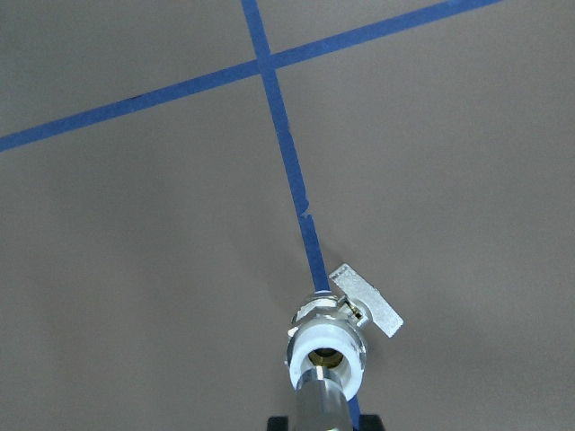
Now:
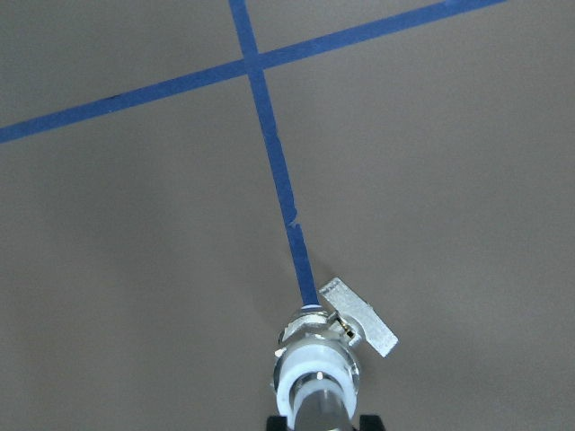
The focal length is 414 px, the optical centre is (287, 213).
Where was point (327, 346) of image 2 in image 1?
[336, 325]
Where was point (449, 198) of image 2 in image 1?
[453, 189]
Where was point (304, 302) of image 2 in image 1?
[315, 287]
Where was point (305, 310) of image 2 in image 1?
[316, 294]
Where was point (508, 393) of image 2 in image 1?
[511, 373]
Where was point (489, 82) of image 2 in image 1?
[491, 77]
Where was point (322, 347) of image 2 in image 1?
[331, 327]
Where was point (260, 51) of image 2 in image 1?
[272, 52]
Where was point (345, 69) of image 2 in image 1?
[353, 67]
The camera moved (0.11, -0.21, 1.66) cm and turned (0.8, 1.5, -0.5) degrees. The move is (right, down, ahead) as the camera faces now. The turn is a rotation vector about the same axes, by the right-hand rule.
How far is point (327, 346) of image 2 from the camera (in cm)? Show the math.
In image 1: (336, 325)
Lens distortion: small
Corrected for the turn = (336, 325) rotated by (-0.8, -1.5, 0.5) degrees = (324, 331)
Shift in y = 331 - 346 = -15 px
Pixels from centre = 331 - 213 = 118 px
Depth = (focal length * move down - pixels from centre * move ahead) / shift = (414 * (-0.21) - 118 * 1.66) / (-15) = (-86.94 - 195.88) / (-15) = -282.82 / (-15) = 18.9 cm
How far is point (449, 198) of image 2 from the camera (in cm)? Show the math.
In image 1: (453, 189)
Lens distortion: small
Corrected for the turn = (453, 189) rotated by (-0.8, -1.5, 0.5) degrees = (441, 196)
Shift in x = 441 - 449 = -8 px, too small to triangulate
Depth by eye: about 25.9 cm
